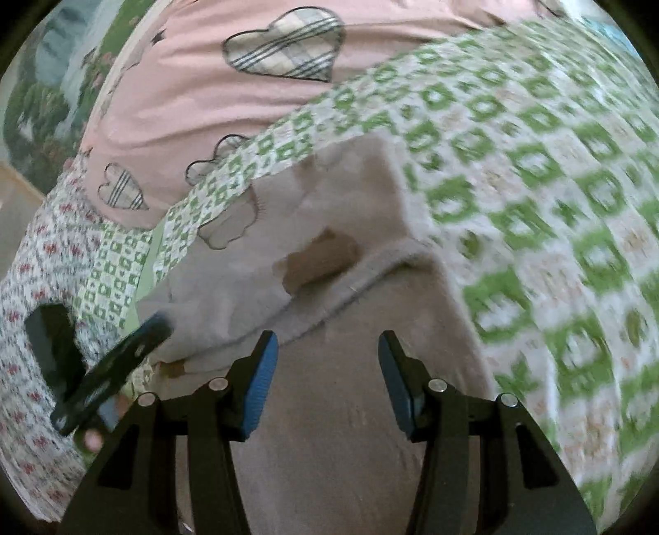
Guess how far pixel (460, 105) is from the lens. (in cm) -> 19.7
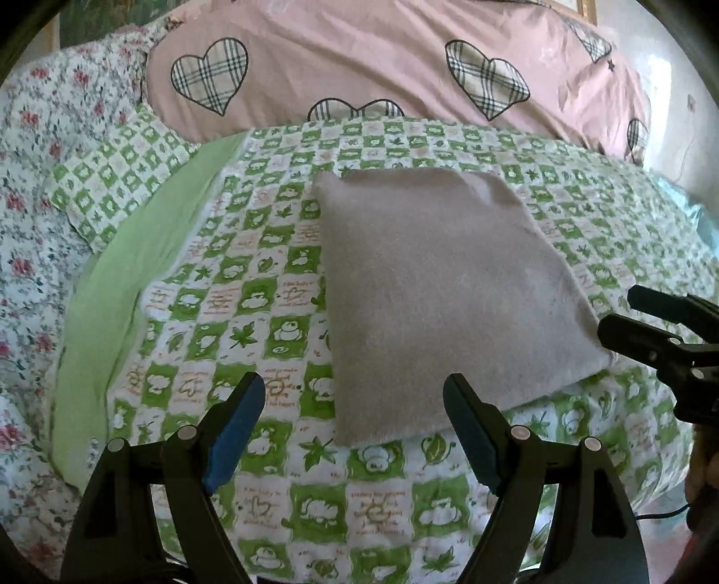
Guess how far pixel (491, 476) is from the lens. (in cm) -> 6.2
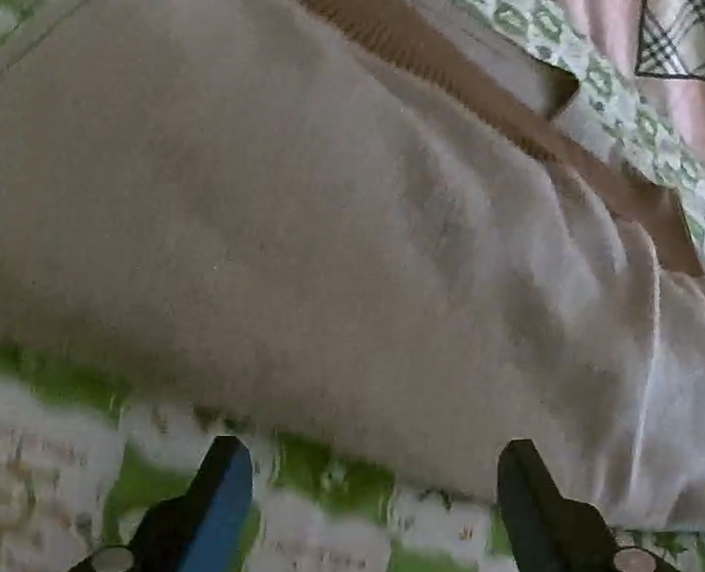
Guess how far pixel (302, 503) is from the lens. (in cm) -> 13.9
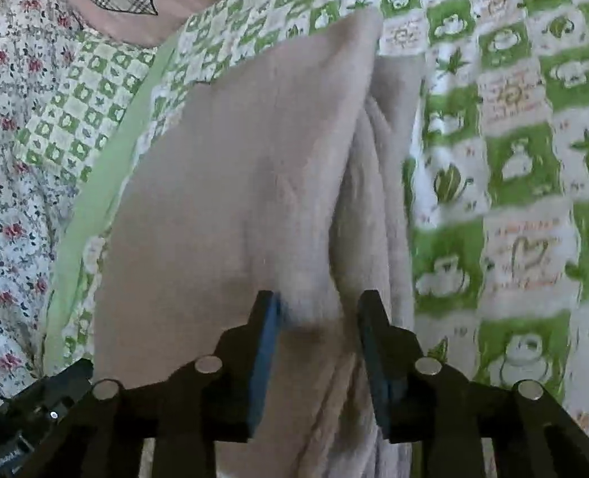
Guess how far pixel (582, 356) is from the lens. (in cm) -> 8.1
